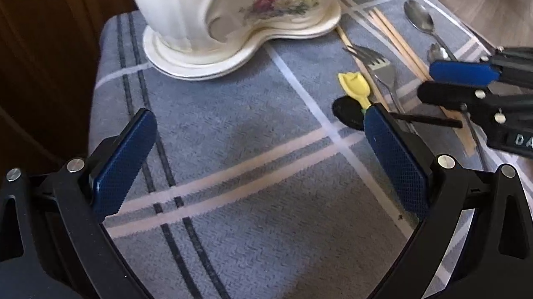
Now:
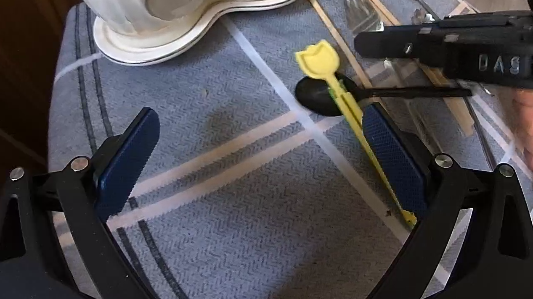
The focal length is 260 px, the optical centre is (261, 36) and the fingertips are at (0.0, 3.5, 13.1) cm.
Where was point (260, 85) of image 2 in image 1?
[297, 104]
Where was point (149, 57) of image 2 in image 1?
[199, 73]
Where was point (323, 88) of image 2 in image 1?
[355, 108]
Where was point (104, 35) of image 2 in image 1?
[154, 48]
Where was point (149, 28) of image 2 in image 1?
[203, 47]
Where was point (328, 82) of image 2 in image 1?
[361, 104]
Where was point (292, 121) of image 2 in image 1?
[323, 136]
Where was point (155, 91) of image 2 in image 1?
[202, 104]
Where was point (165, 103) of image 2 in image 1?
[212, 115]
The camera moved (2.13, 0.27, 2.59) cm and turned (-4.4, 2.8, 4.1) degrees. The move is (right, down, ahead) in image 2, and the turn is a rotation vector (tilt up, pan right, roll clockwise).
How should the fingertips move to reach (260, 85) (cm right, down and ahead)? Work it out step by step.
In image 1: (297, 104)
Lens distortion: small
Corrected for the turn = (297, 104) rotated by (4.4, -2.8, -4.1) degrees = (288, 81)
Shift in x = 288 - 260 = 28 px
Pixels from centre = 288 - 261 = 27 px
Depth = (focal length * move right - pixels from centre * move ahead) / shift = (260 * 2.13 - 27 * 2.59) / 28 = (553.8 - 69.93) / 28 = 483.87 / 28 = 17.3 cm
Right of the camera = (x - centre x) * depth / focal length = (260 - 261) * 17.3 / 260 = -0.1 cm
Down from the camera = (y - centre y) * depth / focal length = (85 - 36) * 17.3 / 260 = 3.3 cm
From the fingertips = (right, down, depth) - fingertips = (-0.1, 3.3, 17.3) - (0.0, 3.5, 13.1) = (-0.1, -0.2, 4.2) cm
Would the fingertips close on that exact spot? no
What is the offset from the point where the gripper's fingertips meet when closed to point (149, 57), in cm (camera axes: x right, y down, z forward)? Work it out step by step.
In image 1: (199, 73)
Lens distortion: too large to triangulate
Estimated depth ≈ 15.4 cm
Right of the camera ≈ -7.1 cm
Down from the camera ≈ 1.3 cm
From the fingertips = (right, down, depth) - fingertips = (-7.1, 1.3, 15.4) - (0.0, 3.5, 13.1) = (-7.1, -2.2, 2.3) cm
Would the fingertips close on that exact spot? no
